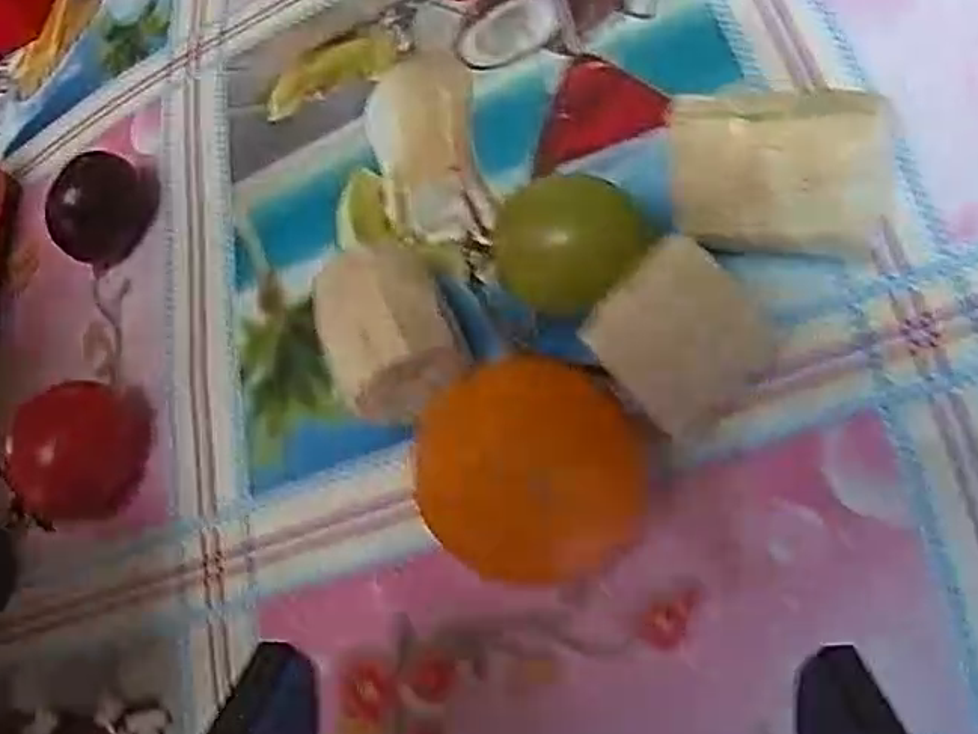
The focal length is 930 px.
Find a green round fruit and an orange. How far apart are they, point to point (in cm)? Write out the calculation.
Green round fruit: at (568, 241), depth ~ 15.3 cm
Orange: at (531, 469), depth ~ 13.4 cm
Difference in the image plane ~ 3.7 cm
Depth difference = 15.3 - 13.4 = 1.9 cm
Distance = sqrt(difference in the image plane**2 + depth difference**2) = sqrt(3.7**2 + 1.9**2) = 4.2 cm
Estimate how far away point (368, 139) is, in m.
0.204
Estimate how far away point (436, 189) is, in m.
0.193
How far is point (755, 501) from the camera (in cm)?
15.0
